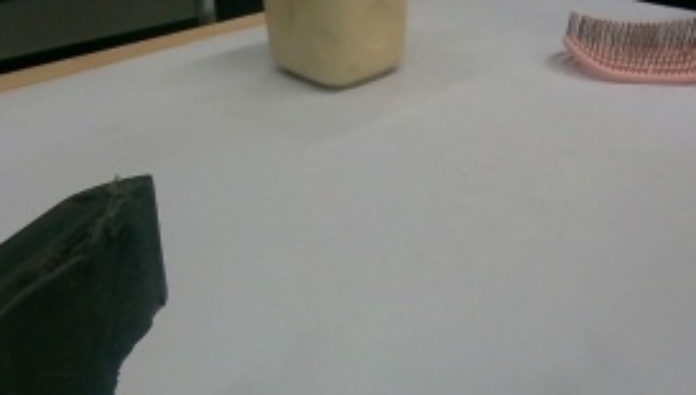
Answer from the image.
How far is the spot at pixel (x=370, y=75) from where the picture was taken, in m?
0.394 meters
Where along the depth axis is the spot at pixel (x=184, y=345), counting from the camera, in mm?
200 millimeters
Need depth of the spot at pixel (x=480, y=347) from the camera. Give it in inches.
7.7 inches
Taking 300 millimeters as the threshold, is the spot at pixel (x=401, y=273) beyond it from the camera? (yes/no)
No
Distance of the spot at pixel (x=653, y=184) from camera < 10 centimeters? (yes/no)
No
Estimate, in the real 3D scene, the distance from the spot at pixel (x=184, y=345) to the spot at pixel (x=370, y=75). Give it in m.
0.250 meters
